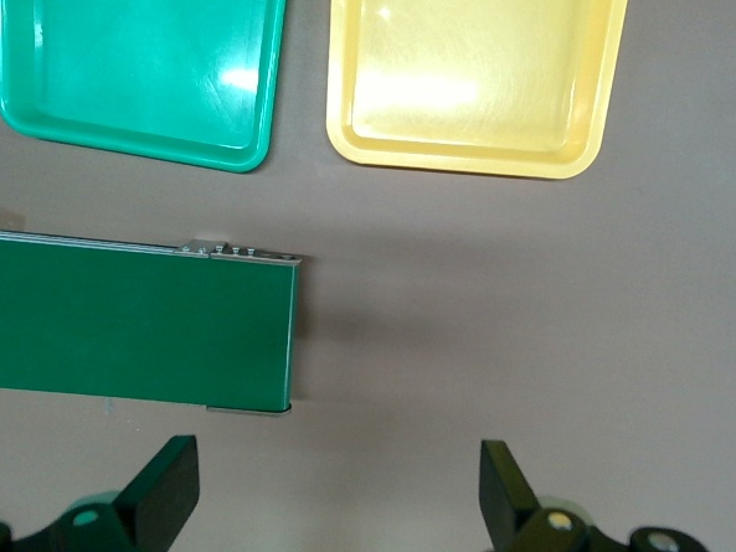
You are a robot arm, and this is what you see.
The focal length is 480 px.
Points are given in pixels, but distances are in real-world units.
How far are the spot at (329, 369) and the spot at (297, 516) from each other? Tell me briefly. -> I get 204 mm.
How far are the spot at (685, 527) and the spot at (713, 373) from each other? Tell me briefly. -> I get 214 mm.
How far are the spot at (403, 184) and the spot at (710, 262) from each other? Tell me briefly. -> I get 348 mm.
